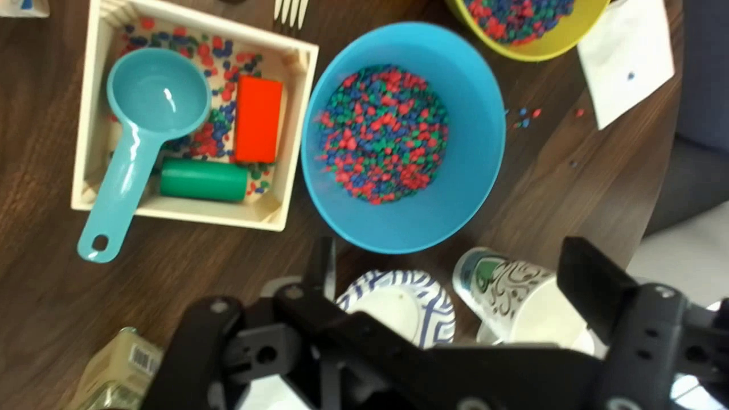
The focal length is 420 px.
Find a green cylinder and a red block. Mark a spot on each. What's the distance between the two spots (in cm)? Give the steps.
Green cylinder: at (204, 180), depth ≈ 31.3 cm
Red block: at (257, 119), depth ≈ 31.0 cm
Difference across the image ≈ 6.0 cm
Depth difference = 31.3 - 31.0 = 0.3 cm
Distance = sqrt(difference across the image^2 + depth difference^2) = sqrt(6.0^2 + 0.3^2) = 6.0 cm
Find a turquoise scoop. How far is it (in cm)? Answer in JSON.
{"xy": [136, 151], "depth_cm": 26.6}
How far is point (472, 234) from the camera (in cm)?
45.4
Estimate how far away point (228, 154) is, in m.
0.34
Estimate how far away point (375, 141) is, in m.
0.37
